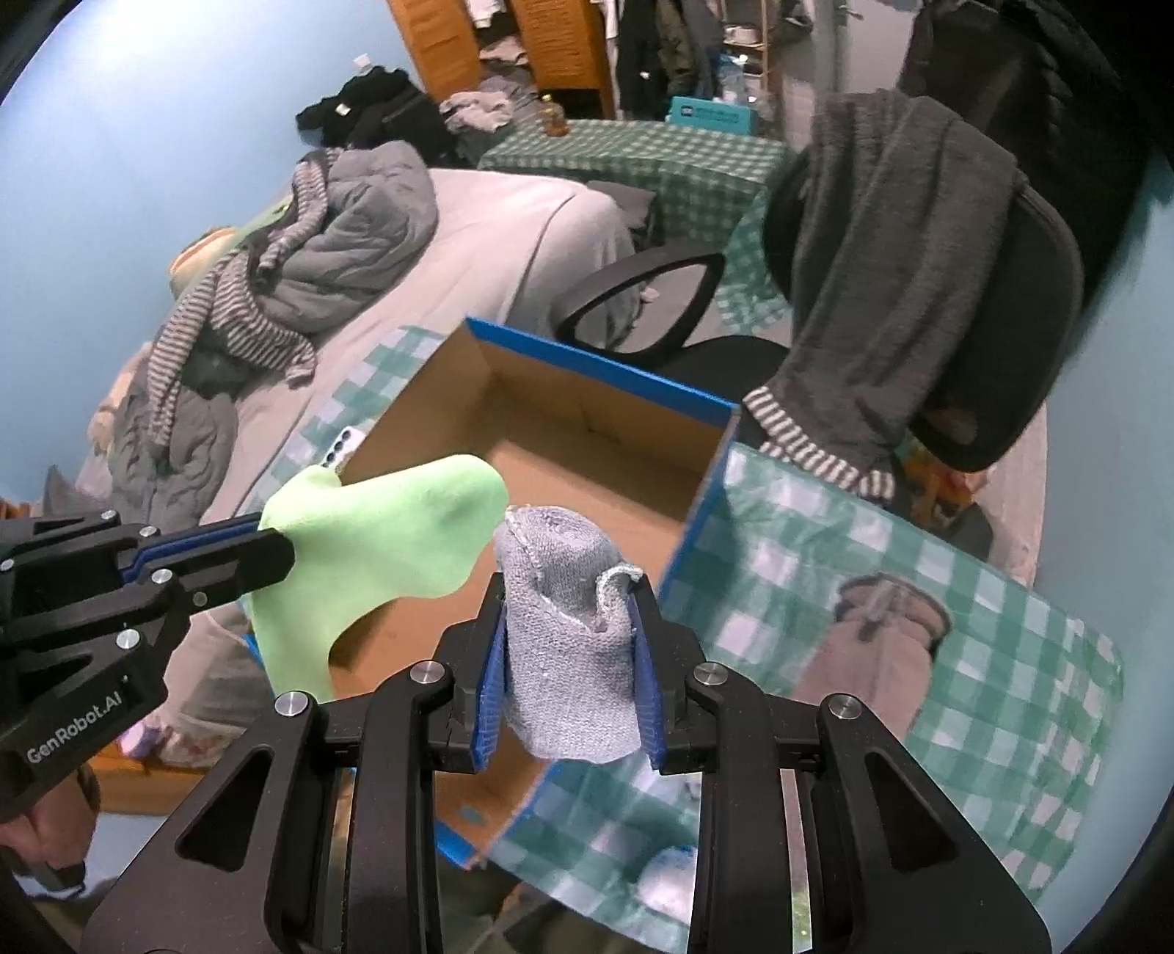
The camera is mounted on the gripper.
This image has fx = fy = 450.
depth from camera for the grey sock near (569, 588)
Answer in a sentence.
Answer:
The camera sees the grey sock near (569, 588) at a depth of 0.101 m.
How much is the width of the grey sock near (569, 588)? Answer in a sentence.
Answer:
The grey sock near (569, 588) has a width of 0.027 m.
